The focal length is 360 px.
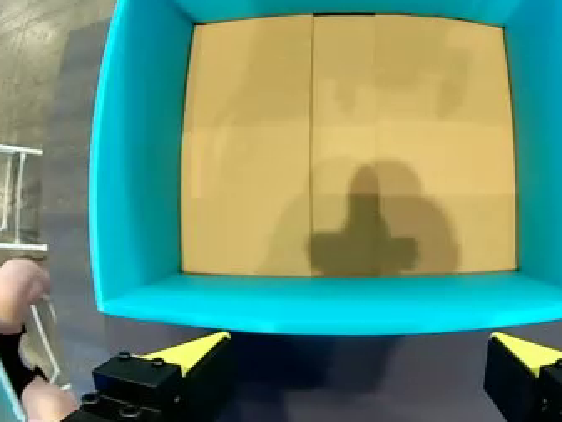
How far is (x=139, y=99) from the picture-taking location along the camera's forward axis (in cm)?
29.8

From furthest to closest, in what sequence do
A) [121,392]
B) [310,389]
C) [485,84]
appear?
[310,389] → [485,84] → [121,392]

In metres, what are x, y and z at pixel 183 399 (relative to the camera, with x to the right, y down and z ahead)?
(-0.027, 0.047, 0.080)

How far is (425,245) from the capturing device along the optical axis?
1.057ft

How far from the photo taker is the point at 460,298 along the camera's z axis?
233 mm

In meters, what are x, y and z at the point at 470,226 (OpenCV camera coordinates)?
(0.185, 0.016, 0.312)

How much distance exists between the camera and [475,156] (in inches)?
12.21

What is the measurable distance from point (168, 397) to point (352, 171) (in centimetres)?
29.3

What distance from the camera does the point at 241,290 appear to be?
0.990 feet

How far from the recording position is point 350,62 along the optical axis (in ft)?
1.100

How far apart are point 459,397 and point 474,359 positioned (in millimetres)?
51

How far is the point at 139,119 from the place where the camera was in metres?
0.301

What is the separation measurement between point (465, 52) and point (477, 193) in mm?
152

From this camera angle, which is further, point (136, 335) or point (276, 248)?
point (136, 335)

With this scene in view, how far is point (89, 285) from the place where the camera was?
0.421 metres

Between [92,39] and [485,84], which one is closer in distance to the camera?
[485,84]

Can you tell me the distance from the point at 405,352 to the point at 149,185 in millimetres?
304

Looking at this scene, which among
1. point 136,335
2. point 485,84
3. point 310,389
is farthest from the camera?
point 136,335

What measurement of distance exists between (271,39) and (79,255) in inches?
14.30

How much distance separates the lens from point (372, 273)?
13.14 inches

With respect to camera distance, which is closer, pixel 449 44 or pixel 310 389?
pixel 449 44

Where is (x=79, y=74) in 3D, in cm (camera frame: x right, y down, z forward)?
(-30.2, -18.7, 42.5)

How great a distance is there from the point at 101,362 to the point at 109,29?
45.3 centimetres
